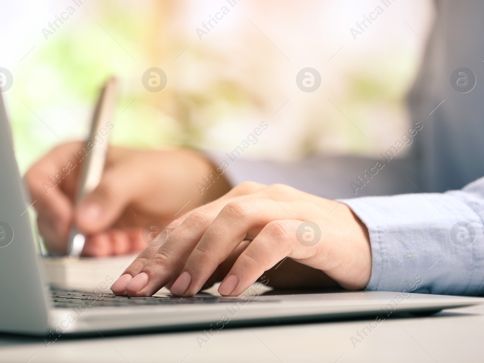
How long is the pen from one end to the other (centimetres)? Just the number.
13.0
